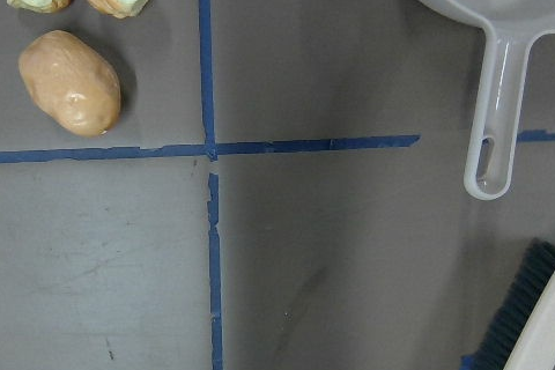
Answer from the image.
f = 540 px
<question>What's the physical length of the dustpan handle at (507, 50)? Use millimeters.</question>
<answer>127</answer>
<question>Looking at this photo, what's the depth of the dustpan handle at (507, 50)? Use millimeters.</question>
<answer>397</answer>
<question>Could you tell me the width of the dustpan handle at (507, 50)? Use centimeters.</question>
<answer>3</answer>
